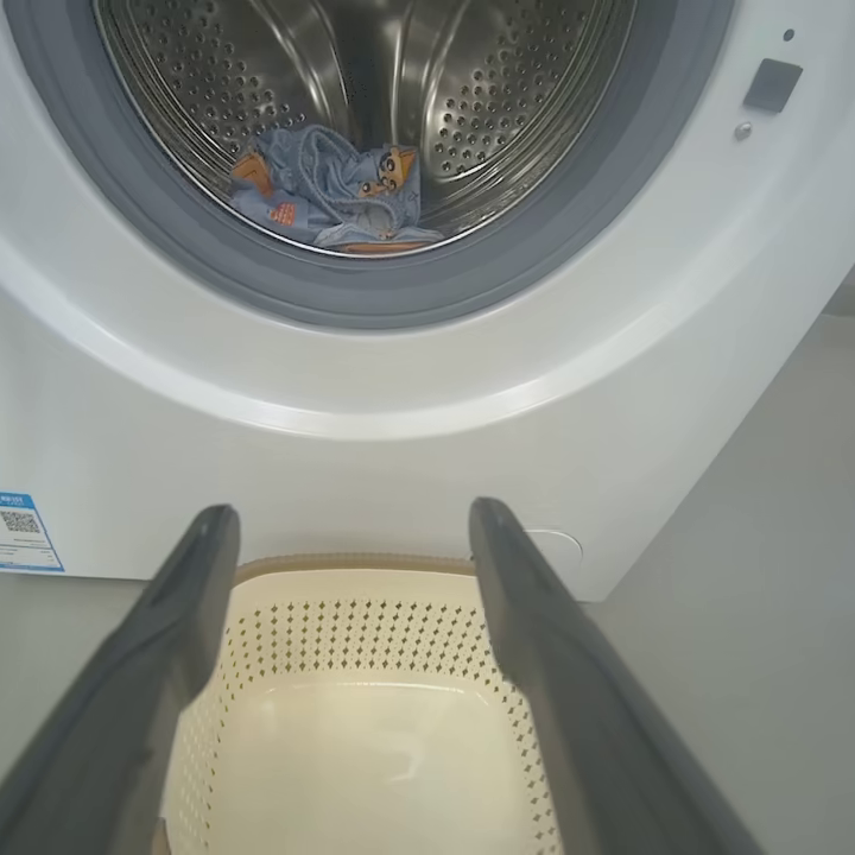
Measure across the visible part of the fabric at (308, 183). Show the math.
True size ≈ 13.8 cm
Edges: (237, 166), (419, 210)
Apparent size = √((419 − 237)² + (210 − 166)²) = 187 px
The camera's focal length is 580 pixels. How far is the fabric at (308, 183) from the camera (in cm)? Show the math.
Depth = focal length × true size ÷ apparent size = 580 × 13.8 ÷ 187 = 42.8 cm
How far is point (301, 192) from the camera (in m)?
0.42
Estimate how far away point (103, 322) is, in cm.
34.1
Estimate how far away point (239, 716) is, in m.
0.44
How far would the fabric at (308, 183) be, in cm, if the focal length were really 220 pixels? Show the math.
Depth = focal length × true size ÷ apparent size = 220 × 13.8 ÷ 187 = 16.2 cm
